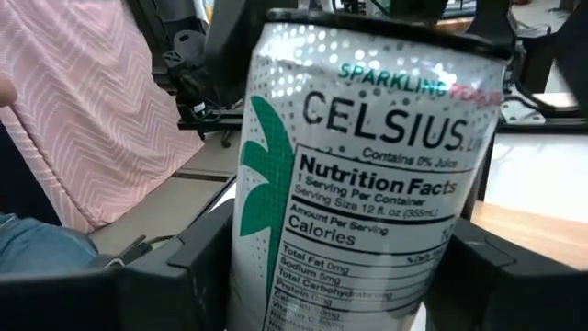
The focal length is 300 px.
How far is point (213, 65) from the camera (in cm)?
6.9
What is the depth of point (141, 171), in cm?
211.4
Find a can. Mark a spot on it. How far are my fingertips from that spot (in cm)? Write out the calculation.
Where the fingertips would meet: pixel (320, 215), depth ≈ 10.9 cm
Can: pixel (374, 97), depth ≈ 4.9 cm
Ahead = object depth - fingertip depth = 4.9 - 10.9 = -6.0 cm
Right of the fingertips ≈ 0.3 cm
Down from the fingertips ≈ -3.0 cm
Straight-line distance = √(ahead² + right² + down²) = √((-6.0)² + 0.3² + (-3.0)²) = 6.7 cm
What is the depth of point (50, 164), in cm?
169.3
